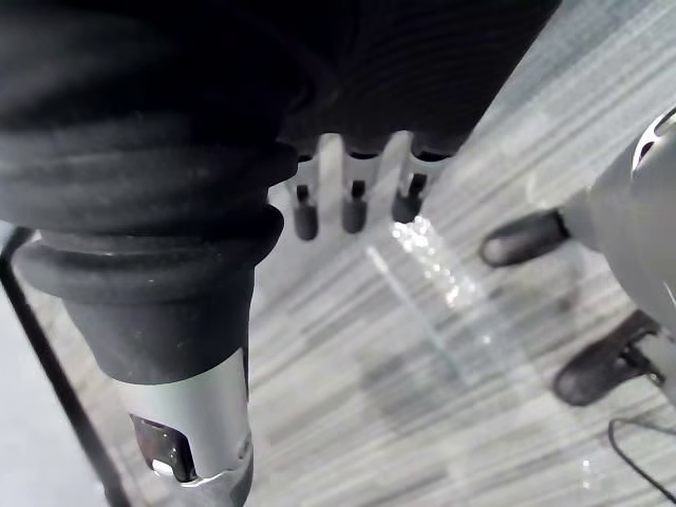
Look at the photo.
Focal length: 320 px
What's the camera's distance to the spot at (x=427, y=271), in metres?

About 0.573 m.

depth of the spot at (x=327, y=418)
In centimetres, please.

Maybe 68.0 cm.

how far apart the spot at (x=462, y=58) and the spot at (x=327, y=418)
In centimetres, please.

~72.1 cm

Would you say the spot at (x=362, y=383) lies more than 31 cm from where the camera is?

Yes.

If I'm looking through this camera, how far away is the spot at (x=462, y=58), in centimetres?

6.2 cm or so.

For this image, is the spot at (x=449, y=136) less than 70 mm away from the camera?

No.

